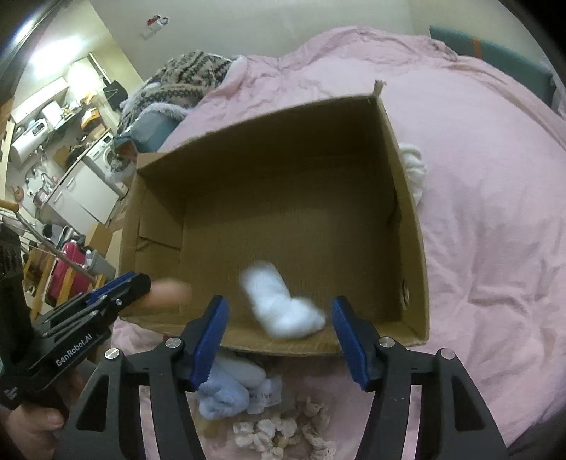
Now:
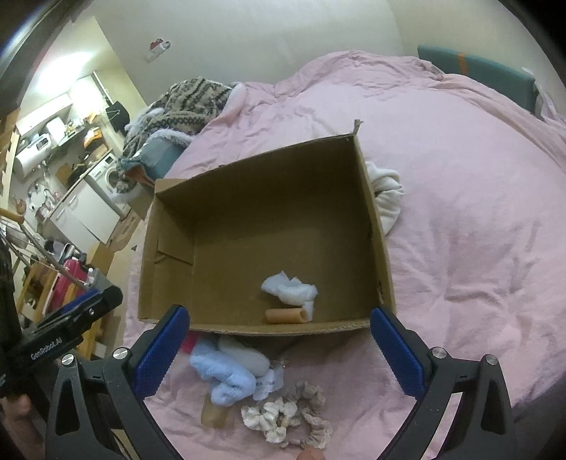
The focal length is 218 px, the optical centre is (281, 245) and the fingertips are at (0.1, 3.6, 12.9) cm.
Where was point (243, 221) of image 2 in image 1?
[239, 200]
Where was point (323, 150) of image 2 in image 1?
[338, 113]
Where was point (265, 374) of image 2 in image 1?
[260, 385]
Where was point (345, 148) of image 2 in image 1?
[365, 111]
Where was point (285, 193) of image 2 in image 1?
[288, 166]
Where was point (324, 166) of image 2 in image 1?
[337, 133]
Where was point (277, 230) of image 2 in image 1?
[278, 212]
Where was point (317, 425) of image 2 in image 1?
[319, 446]
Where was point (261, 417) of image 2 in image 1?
[255, 437]
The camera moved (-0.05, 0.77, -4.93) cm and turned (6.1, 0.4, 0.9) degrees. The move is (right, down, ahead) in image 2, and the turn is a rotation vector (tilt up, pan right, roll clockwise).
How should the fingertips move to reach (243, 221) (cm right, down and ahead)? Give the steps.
Match in image 1: (239, 200)
Lens distortion: small
With the camera's turn undone = (239, 200) rotated by (-6.1, -0.4, -0.9) degrees = (238, 224)
Shift in x = 238 - 243 = -5 px, too small to triangulate
Depth ≈ 33.3 cm
Right of the camera = (x - centre x) · depth / focal length = (243 - 281) · 33.3 / 218 = -5.8 cm
Down from the camera = (y - centre y) · depth / focal length = (221 - 245) · 33.3 / 218 = -3.7 cm
Offset = (right, down, depth) - fingertips = (-5.8, -3.7, 33.3) - (0.1, 3.6, 12.9) = (-5.9, -7.3, 20.4) cm
Would the fingertips close on that exact spot? no
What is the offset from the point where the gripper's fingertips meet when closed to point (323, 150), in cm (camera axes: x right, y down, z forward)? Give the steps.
Match in image 1: (338, 113)
Lens distortion: too large to triangulate
Depth ≈ 21.8 cm
Right of the camera ≈ 4.6 cm
Down from the camera ≈ -10.3 cm
Offset = (right, down, depth) - fingertips = (4.6, -10.3, 21.8) - (0.1, 3.6, 12.9) = (4.5, -13.9, 8.9) cm
Would the fingertips close on that exact spot? no
